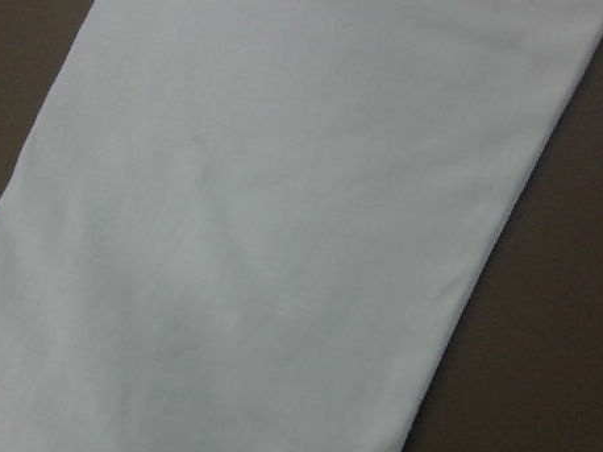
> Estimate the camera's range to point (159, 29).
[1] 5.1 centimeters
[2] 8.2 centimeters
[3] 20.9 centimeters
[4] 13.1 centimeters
3
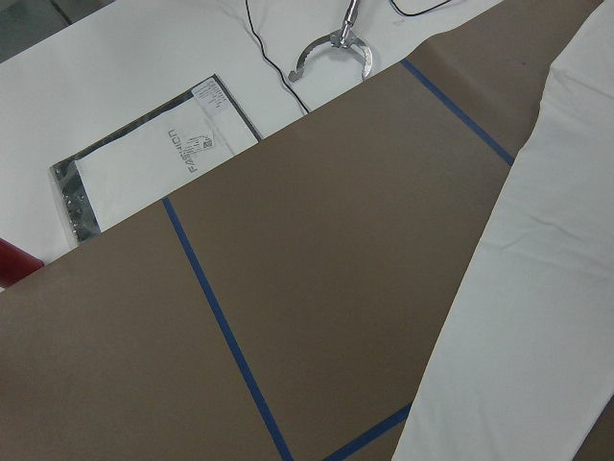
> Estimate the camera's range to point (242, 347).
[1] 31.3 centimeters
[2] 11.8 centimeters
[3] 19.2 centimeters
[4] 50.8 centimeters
4
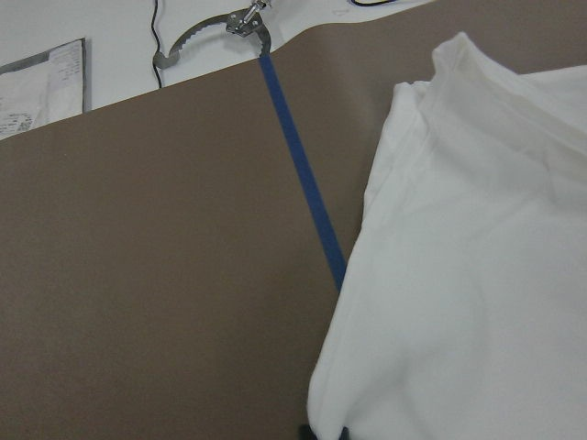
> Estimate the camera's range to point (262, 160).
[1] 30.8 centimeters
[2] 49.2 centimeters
1
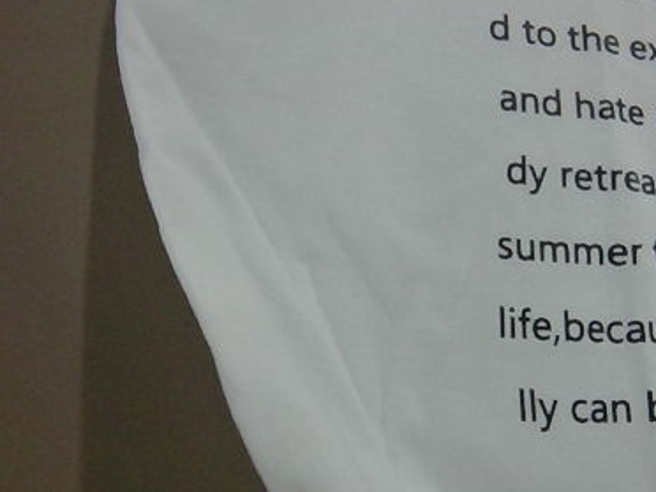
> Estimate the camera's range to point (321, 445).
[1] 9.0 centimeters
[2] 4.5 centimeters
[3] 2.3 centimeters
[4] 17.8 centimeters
4
